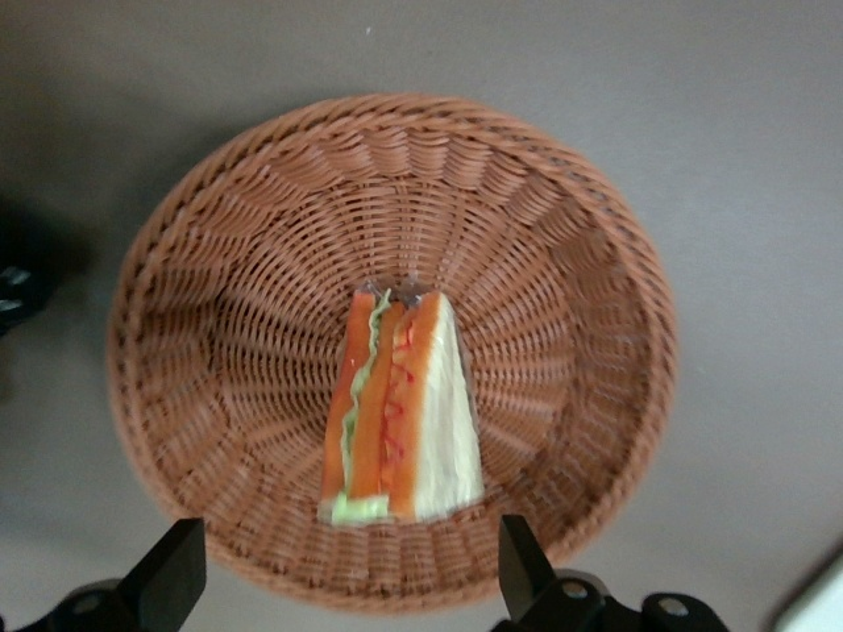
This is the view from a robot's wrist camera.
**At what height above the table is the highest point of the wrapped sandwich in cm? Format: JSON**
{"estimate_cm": 11.5}

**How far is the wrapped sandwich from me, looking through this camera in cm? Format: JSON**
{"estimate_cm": 21.4}

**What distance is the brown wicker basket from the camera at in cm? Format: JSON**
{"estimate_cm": 27.5}

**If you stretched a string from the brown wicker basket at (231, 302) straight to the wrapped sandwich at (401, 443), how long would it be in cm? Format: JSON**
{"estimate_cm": 12.8}

